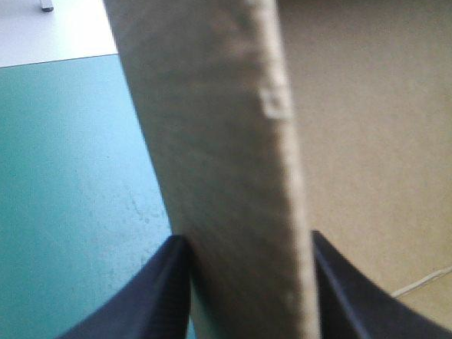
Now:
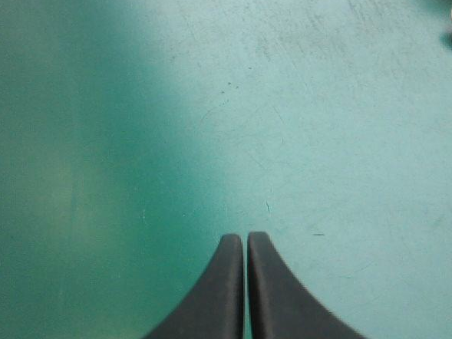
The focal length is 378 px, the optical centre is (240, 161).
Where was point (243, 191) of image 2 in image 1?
out of view
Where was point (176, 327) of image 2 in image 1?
on the gripper
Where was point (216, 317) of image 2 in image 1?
on the gripper
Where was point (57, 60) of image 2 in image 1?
out of view
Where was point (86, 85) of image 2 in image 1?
out of view
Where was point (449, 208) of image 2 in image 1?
out of view
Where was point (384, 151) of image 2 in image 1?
out of view
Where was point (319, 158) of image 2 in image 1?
out of view
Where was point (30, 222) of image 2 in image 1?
out of view
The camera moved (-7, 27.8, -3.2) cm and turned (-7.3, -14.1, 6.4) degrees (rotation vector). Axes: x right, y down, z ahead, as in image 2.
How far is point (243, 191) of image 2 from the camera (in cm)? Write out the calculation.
Same point in image 1: out of view, so can't triangulate
Depth: about 36.1 cm
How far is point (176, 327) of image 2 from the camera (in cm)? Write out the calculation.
Same point in image 1: it moves with the camera, so can't triangulate
Depth: about 7.0 cm
